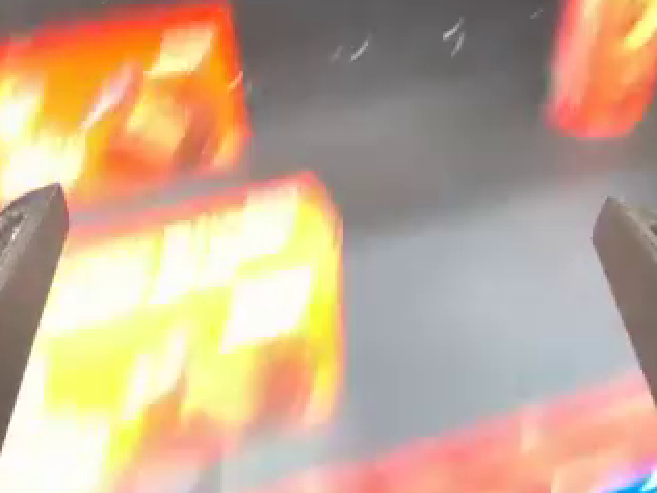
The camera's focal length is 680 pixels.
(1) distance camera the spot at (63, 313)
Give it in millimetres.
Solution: Maybe 236 mm.
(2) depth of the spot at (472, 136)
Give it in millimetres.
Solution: 481 mm from the camera.
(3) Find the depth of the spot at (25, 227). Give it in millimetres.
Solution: 101 mm.
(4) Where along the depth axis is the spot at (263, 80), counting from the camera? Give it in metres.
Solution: It's about 0.487 m away.
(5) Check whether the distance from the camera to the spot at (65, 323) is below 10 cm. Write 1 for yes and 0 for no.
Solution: 0
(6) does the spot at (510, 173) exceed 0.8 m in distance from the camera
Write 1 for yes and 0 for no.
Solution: 0
